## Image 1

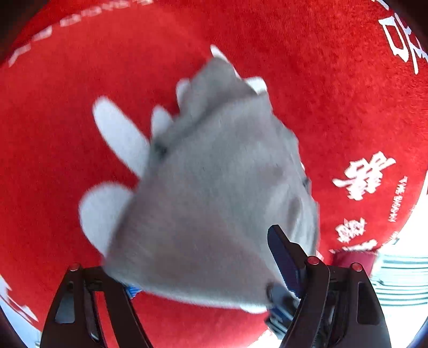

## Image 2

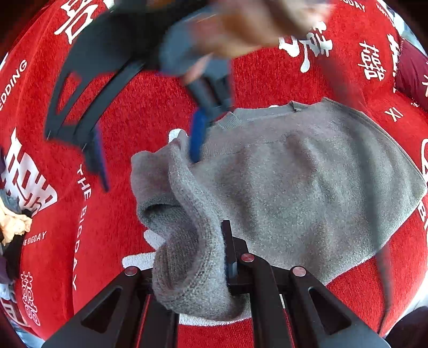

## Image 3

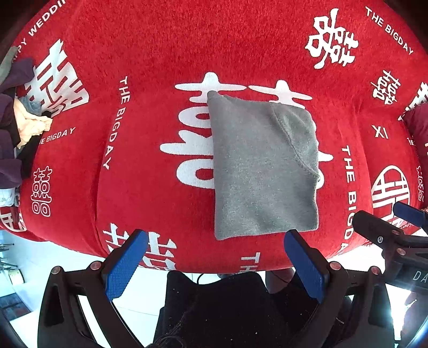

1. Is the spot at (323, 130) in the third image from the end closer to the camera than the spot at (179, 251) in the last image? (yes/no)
Yes.
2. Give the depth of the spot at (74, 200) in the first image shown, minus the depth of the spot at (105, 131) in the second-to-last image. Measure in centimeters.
-17.7
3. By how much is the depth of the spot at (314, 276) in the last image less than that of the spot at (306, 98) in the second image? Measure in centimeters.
23.9
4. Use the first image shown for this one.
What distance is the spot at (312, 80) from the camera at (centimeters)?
19.5
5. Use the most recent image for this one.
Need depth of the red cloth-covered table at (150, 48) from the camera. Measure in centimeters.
28.9
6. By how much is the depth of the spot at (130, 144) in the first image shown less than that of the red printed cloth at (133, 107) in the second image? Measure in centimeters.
13.6
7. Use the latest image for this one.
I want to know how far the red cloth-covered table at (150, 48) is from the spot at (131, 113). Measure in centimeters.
19.2
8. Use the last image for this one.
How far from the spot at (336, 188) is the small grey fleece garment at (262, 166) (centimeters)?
22.1
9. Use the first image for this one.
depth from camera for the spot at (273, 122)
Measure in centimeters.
24.2
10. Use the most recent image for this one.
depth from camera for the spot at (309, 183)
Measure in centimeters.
27.1
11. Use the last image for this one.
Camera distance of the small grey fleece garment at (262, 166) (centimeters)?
28.2
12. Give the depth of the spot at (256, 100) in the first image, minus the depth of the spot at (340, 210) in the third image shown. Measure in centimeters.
-11.3
